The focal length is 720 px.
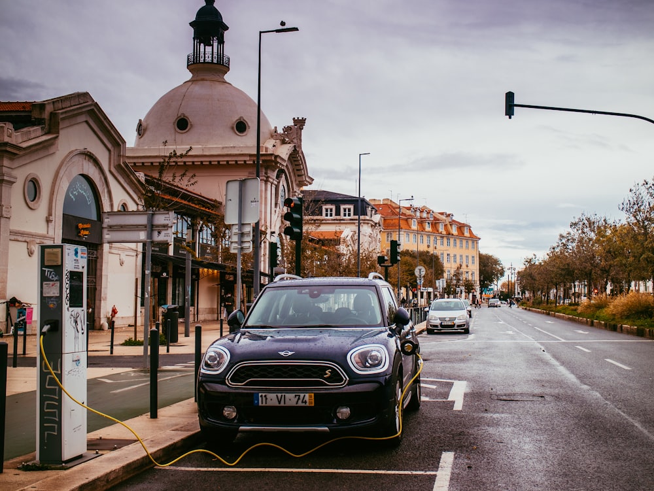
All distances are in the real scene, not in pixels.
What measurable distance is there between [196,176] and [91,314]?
23.8m

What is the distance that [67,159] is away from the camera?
87.7 feet

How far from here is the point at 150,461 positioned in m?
6.29

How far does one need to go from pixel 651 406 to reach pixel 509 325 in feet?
98.9

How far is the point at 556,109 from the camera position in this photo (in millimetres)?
18969

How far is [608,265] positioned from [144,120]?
118ft

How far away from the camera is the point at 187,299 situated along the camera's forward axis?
2605 centimetres

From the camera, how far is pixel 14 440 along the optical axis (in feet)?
23.4

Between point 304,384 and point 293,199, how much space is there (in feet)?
25.2

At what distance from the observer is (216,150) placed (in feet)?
168

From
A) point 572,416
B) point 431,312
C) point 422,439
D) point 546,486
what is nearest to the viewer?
point 546,486

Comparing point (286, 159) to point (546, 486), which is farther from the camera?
point (286, 159)

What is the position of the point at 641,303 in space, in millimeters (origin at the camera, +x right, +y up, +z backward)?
(14839, -2749, -33906)

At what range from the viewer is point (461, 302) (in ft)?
110

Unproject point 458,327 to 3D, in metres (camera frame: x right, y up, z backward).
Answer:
(5.76, -3.57, -31.39)

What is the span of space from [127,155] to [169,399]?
149 ft

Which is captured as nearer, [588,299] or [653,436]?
[653,436]

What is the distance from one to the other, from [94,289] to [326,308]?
79.4 ft

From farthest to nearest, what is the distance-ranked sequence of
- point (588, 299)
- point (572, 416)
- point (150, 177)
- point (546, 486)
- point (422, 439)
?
point (588, 299), point (150, 177), point (572, 416), point (422, 439), point (546, 486)

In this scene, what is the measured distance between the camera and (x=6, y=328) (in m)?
22.7

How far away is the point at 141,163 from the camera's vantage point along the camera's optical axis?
52.7m

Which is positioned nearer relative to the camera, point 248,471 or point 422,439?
point 248,471

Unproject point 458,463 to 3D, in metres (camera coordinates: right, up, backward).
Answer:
(1.16, -1.93, -6.36)
